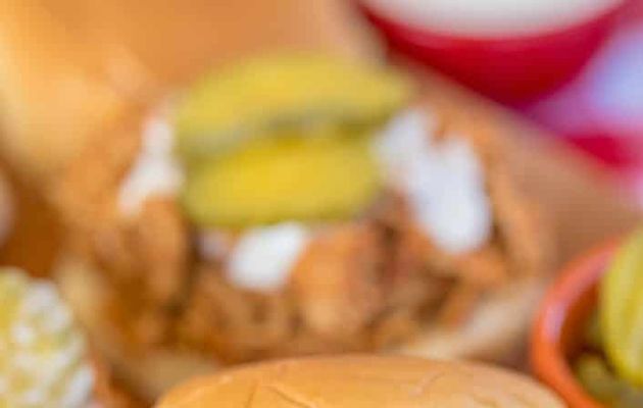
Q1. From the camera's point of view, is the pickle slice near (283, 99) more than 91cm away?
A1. No

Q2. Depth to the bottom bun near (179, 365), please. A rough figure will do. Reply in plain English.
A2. The camera is 43cm from the bottom bun near (179, 365).

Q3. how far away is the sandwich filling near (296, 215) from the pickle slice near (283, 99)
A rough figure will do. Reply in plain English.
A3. It comes to 3cm.

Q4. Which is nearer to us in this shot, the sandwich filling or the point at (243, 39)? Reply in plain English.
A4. the sandwich filling

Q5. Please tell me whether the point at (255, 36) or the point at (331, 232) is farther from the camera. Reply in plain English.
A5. Looks like the point at (255, 36).

